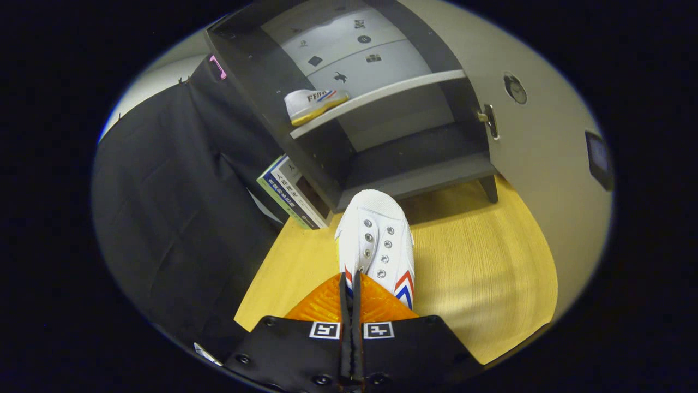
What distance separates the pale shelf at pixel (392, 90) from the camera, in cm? about 20.6 cm
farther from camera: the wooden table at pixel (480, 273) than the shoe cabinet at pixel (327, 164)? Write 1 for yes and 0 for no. 0
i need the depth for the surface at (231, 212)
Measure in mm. about 702 mm
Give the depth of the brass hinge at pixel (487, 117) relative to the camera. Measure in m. about 0.168 m
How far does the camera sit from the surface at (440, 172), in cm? about 29.2 cm
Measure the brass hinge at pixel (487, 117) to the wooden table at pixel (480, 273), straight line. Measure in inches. about 10.8 in
